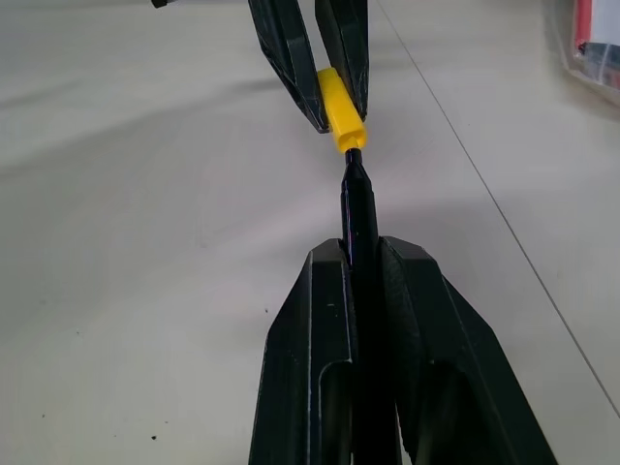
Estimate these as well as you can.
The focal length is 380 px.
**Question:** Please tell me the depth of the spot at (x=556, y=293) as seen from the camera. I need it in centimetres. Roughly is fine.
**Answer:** 23cm

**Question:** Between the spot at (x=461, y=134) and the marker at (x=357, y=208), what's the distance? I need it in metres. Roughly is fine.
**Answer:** 0.22m

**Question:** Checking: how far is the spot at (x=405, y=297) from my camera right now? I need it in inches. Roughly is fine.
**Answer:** 3in

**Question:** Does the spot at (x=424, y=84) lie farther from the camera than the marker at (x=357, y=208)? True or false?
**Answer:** true

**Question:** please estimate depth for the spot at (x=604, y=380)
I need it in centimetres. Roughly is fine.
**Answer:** 20cm

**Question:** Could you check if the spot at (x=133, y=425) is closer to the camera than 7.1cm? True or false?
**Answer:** false

